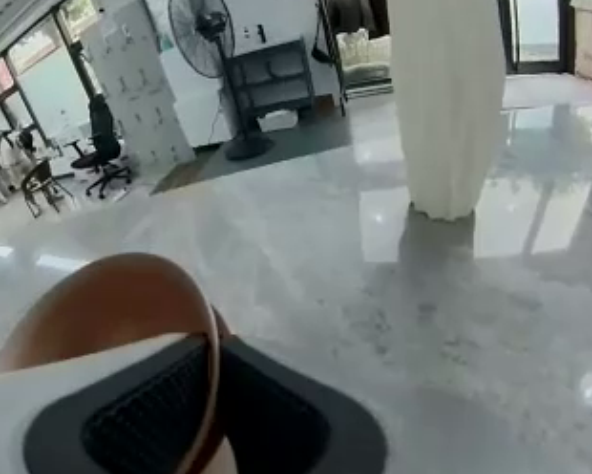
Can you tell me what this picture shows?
A gripper holds a brown, bowl-like object above a shiny pale floor in a bright room with furniture in the background.
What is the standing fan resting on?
A dark grey mat or floor section
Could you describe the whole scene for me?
The view is tilted and looks across a bright room with a glossy, pale floor and large windows. A gripper with black fingers holds a brown, rounded object in the foreground, while something tall draped in whitish fabric stands further back. Along the far side are a standing fan, a grey shelf unit, a black office chair and a patterned white partition.
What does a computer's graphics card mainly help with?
Rendering images and video
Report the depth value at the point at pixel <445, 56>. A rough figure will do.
0.15 metres
